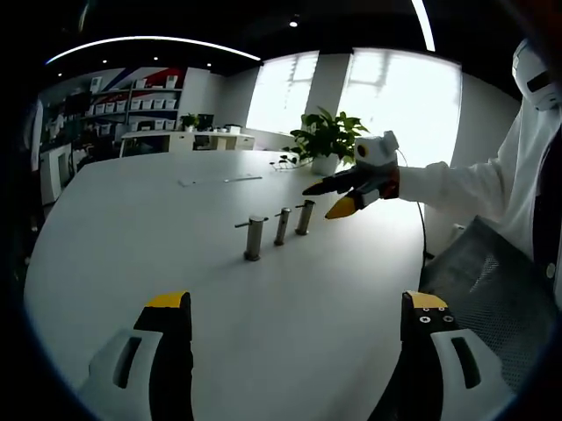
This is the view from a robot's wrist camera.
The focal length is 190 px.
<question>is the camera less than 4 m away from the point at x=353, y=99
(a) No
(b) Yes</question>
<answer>b</answer>
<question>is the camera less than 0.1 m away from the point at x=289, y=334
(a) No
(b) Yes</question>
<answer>a</answer>
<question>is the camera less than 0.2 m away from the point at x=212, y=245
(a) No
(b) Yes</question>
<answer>a</answer>
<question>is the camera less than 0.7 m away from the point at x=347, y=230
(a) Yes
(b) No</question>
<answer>a</answer>
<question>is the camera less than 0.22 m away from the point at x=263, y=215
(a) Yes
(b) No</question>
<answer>b</answer>
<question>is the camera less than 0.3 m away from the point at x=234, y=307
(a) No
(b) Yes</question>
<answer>b</answer>
